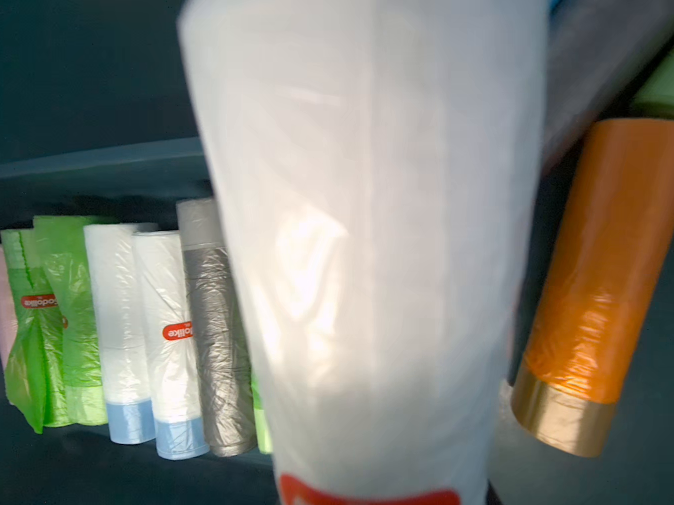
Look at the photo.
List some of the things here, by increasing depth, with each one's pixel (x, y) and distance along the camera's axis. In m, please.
- gray plastic bag roll: [224, 369], 0.215 m
- green plastic bag roll: [60, 240], 0.233 m
- green plastic bag roll: [34, 379], 0.252 m

